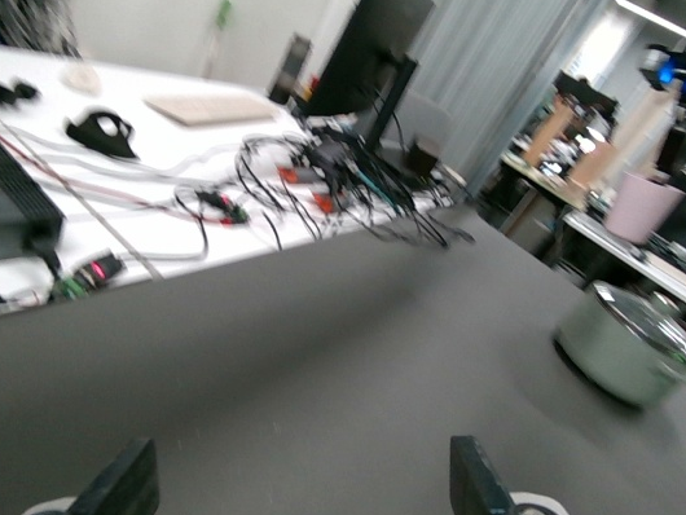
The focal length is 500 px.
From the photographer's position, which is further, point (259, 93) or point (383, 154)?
point (259, 93)

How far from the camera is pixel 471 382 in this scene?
774mm

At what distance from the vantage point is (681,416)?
1053mm

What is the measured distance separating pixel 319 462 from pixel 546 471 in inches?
14.05

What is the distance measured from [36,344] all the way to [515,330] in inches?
33.38

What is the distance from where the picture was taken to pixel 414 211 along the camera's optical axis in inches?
51.86

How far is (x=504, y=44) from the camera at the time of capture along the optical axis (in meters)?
2.393

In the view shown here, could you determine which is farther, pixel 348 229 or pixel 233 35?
pixel 233 35

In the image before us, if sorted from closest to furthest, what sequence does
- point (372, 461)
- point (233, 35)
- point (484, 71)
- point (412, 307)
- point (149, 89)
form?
point (372, 461) → point (412, 307) → point (149, 89) → point (484, 71) → point (233, 35)

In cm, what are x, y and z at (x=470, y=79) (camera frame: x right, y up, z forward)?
(62.6, 87.3, 250.4)

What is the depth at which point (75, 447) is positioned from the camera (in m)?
0.405

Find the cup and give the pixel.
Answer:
(642, 208)

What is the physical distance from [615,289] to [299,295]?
68.5 centimetres

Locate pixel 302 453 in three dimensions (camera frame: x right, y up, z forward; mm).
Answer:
(-42, -203, 509)

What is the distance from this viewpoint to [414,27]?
124.7cm

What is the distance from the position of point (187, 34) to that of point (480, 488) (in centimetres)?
282.4

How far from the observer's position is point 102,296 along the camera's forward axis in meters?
0.562

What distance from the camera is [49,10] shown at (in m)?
1.273
